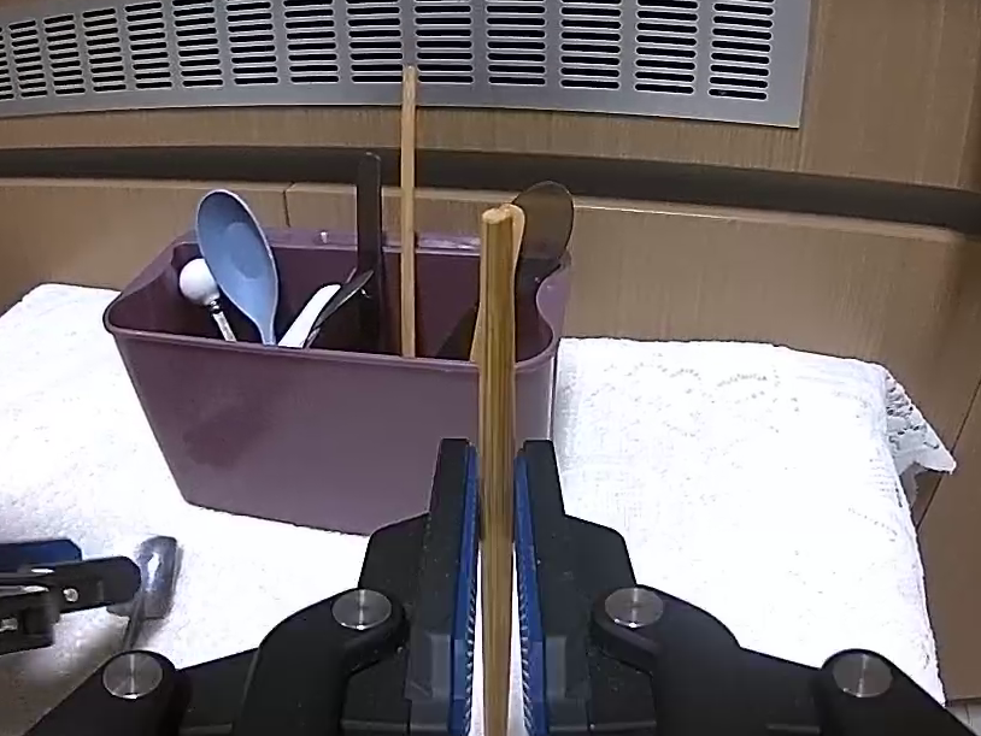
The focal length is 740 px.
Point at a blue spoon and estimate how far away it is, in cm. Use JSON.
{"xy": [234, 245], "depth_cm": 33.0}
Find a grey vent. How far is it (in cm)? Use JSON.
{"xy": [650, 39], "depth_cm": 34.7}
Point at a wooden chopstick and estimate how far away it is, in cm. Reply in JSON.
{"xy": [501, 229], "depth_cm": 11.0}
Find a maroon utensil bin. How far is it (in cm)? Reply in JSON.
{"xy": [328, 441], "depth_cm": 28.3}
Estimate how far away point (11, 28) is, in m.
0.41
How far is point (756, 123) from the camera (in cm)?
35.6
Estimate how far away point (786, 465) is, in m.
0.33
